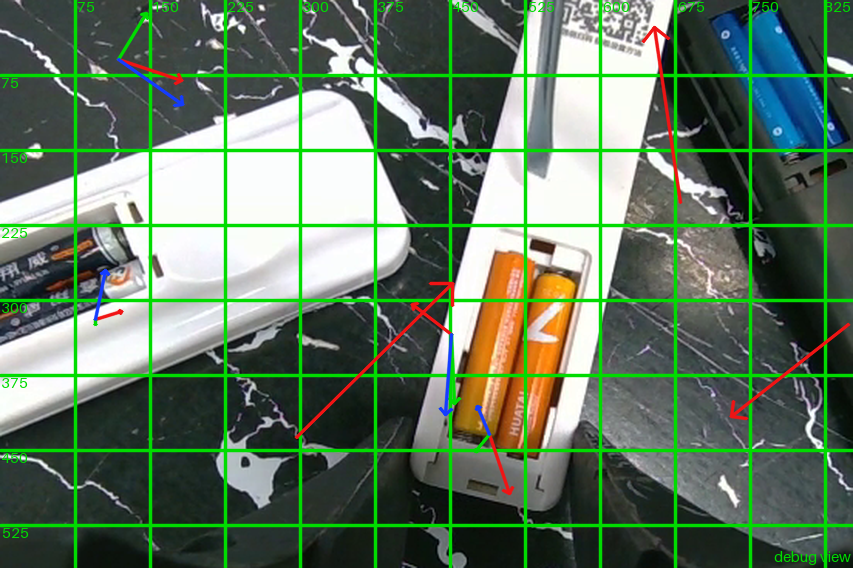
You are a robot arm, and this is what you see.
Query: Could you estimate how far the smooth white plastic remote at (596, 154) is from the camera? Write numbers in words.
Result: fourteen centimetres
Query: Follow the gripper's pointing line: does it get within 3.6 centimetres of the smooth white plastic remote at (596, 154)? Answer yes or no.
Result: no
